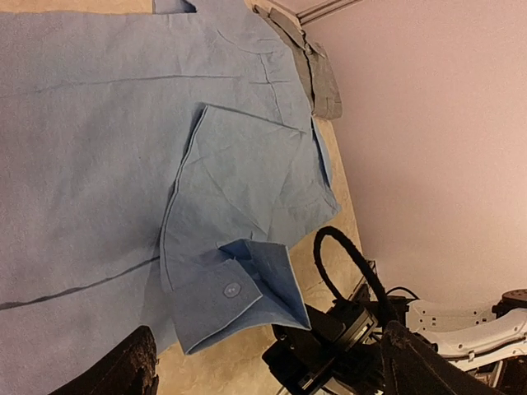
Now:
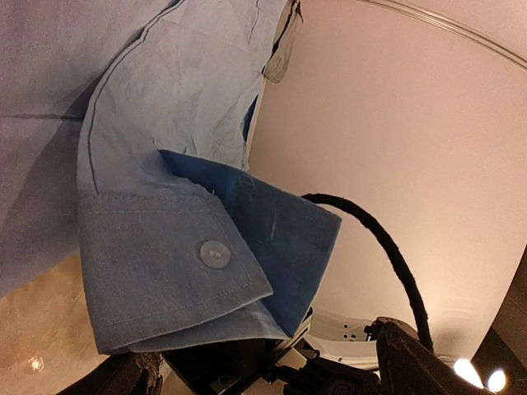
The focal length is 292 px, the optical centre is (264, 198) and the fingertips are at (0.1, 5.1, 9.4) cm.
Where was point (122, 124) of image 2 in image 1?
[187, 248]
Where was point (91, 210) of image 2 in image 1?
[171, 299]
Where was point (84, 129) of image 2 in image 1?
[161, 263]
